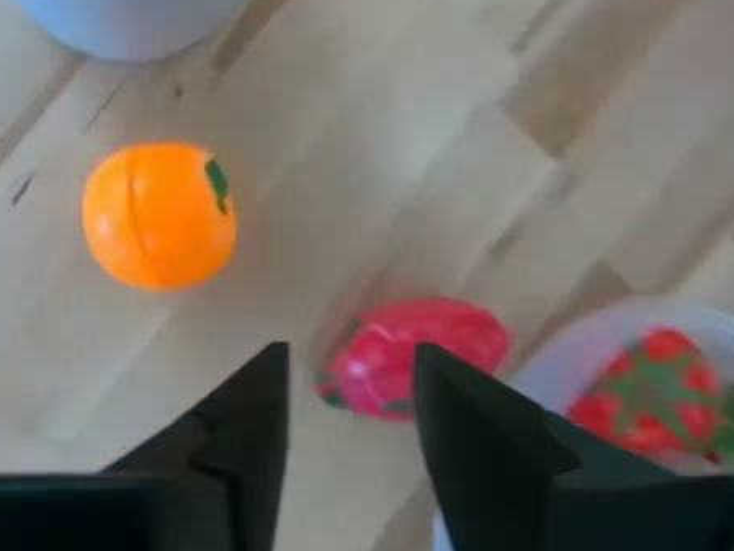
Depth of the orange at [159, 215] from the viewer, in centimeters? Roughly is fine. 17 cm
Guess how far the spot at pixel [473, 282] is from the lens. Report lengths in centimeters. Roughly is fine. 25 cm
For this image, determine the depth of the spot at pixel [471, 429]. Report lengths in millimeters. 80 mm
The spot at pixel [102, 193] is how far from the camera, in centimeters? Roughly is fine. 17 cm
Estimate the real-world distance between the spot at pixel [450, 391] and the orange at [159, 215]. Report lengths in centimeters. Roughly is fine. 12 cm
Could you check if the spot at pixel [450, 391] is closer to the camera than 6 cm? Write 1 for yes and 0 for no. 0
